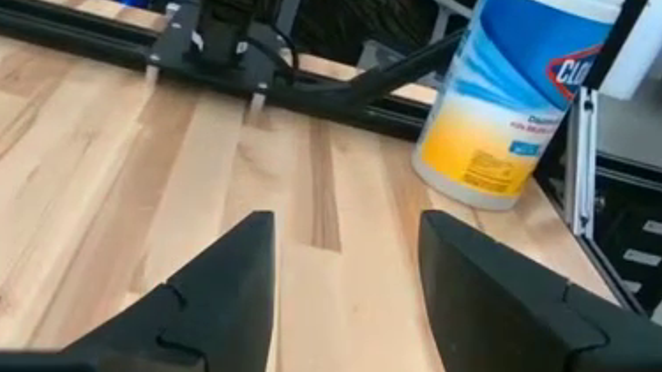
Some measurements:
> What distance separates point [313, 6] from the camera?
2.150 metres.
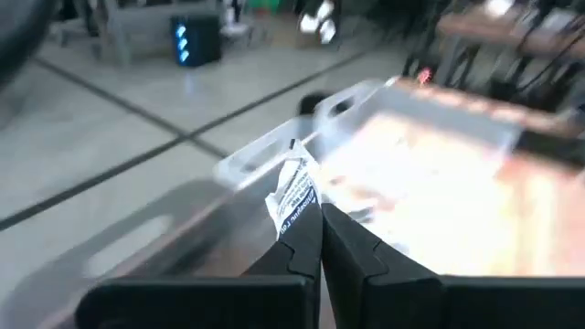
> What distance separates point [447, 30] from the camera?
1.508 metres.
